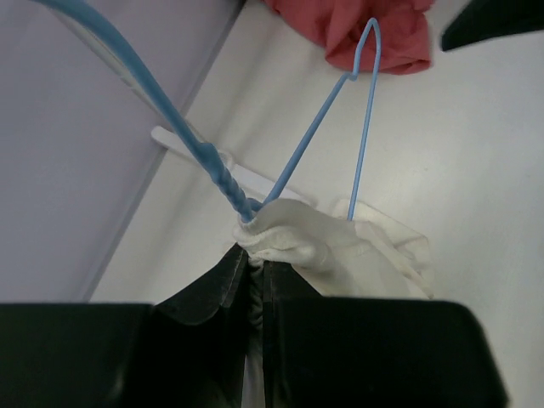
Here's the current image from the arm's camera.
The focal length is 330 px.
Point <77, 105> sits 53 centimetres from the camera.
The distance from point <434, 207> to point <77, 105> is 58 centimetres.
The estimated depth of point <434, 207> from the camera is 49 centimetres.
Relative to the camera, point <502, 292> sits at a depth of 43 centimetres.
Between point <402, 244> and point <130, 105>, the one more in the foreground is point <402, 244>.
